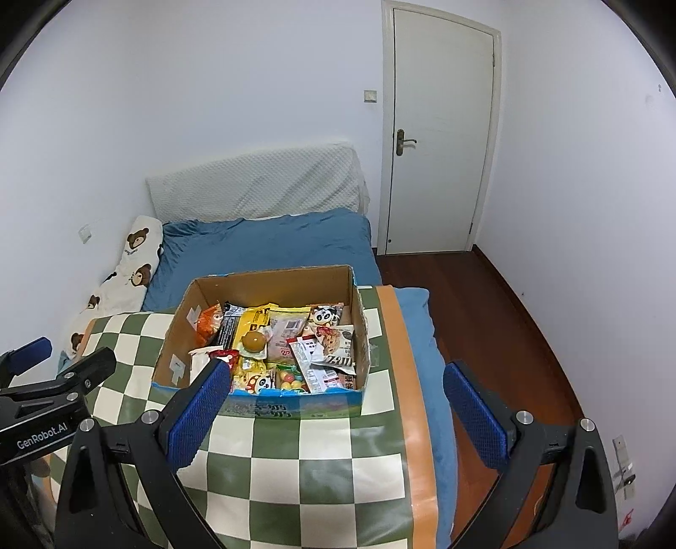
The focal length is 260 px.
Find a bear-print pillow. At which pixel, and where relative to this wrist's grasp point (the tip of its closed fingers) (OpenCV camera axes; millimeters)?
[127, 270], offset (-1187, -135, 999)

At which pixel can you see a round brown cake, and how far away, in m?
(254,340), 0.432 m

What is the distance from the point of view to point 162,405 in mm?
375

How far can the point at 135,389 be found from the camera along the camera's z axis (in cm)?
38.7

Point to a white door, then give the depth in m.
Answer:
[440, 135], 1.488 m

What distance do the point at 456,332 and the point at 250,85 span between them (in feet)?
6.68

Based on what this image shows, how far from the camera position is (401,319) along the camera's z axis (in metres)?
0.50

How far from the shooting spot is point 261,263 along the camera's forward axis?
51.10 inches

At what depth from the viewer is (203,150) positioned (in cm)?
142.2

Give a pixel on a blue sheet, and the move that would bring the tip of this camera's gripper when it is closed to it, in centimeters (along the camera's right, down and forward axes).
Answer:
(271, 249), offset (-35.4, -24.5, 125.0)

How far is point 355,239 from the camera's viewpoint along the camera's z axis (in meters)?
1.42

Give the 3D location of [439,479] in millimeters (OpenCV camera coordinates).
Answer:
(155, 288, 289)

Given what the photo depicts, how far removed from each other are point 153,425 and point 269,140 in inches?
69.39

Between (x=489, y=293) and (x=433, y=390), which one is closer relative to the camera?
(x=433, y=390)

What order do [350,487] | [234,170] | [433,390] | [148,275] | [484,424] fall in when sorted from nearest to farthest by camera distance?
[484,424] < [350,487] < [433,390] < [148,275] < [234,170]

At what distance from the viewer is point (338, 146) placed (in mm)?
1486

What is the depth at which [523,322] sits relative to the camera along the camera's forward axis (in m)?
1.52

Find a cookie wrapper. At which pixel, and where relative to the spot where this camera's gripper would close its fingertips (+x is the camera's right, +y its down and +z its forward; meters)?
(334, 344), offset (-0.003, 0.054, 0.282)

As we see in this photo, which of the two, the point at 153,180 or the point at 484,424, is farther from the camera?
the point at 153,180

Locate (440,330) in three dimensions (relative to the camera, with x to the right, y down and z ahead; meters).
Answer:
(0.649, 0.261, 1.519)

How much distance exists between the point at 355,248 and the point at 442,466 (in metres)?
1.17

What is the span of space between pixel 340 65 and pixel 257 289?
1531 mm

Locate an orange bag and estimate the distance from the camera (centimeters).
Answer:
(207,324), 45.9 centimeters
